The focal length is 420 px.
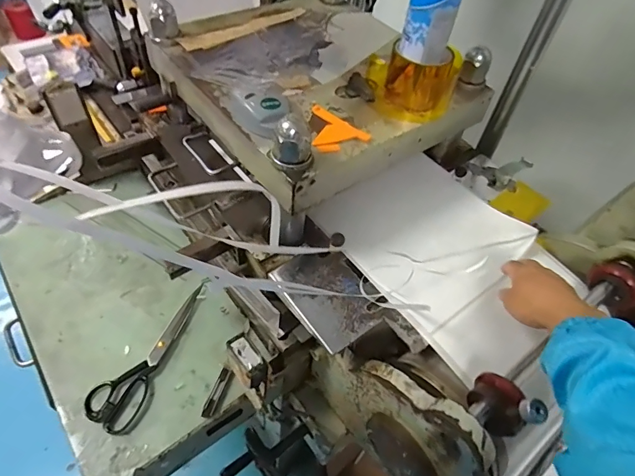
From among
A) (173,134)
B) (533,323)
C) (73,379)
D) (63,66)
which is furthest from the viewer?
(63,66)

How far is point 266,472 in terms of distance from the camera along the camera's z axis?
0.750 metres

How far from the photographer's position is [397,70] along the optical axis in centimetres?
61.6

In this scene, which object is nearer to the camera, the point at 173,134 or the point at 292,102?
the point at 292,102

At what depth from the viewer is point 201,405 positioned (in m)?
0.615

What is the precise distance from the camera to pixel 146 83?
886mm

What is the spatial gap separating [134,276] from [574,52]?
46.65 inches

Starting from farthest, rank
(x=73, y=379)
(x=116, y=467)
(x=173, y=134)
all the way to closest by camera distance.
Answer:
(x=173, y=134) > (x=73, y=379) > (x=116, y=467)

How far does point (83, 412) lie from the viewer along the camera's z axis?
591mm

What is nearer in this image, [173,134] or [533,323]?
[533,323]

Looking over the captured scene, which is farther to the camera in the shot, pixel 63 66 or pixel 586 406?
pixel 63 66

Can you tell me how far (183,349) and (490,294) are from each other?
18.72 inches

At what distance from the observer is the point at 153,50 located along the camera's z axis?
69.8 centimetres

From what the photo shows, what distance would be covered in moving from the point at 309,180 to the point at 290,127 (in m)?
0.070

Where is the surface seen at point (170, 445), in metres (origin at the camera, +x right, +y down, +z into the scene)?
(-0.203, 0.288, 0.580)

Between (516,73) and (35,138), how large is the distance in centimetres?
76.4

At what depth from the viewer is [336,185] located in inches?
22.78

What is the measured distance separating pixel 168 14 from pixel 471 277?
2.062 ft

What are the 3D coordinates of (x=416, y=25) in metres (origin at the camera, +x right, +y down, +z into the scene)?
(0.131, -0.283, 0.557)

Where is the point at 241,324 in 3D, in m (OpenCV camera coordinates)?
(-0.126, 0.144, 0.698)

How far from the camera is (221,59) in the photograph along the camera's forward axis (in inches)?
26.90

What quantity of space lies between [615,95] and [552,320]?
0.899 meters

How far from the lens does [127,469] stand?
55.7 cm
